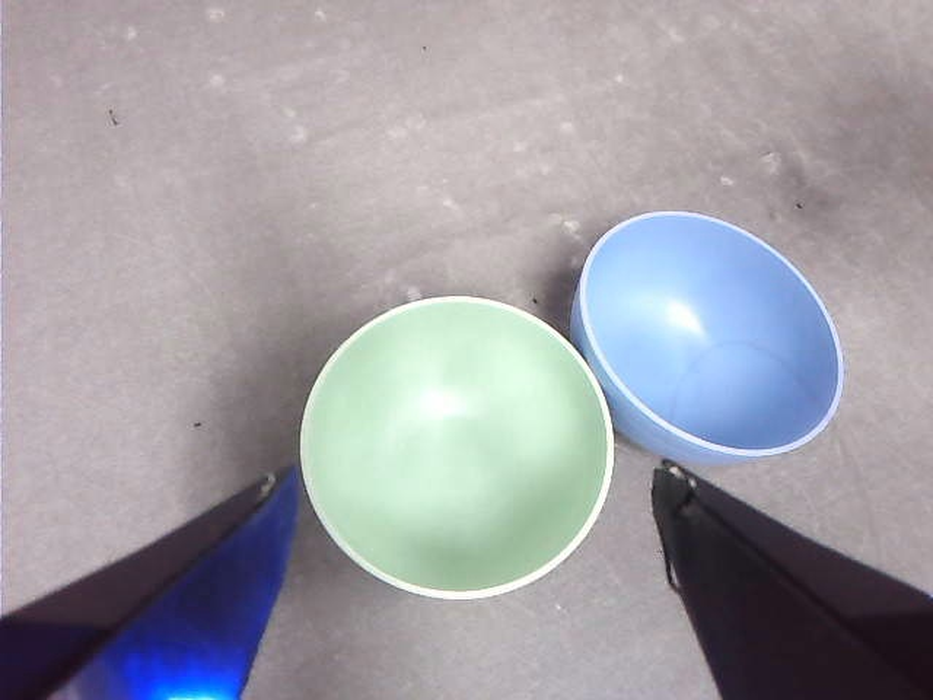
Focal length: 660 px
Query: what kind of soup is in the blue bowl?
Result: there's no soup, the blue bowl is empty
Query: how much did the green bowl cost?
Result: i can't tell what it cost from a photo.
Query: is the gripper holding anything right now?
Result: it doesn't look like it's gripping anything, its fingers are open on either side of the green bowl.
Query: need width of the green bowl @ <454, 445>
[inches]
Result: 5.9
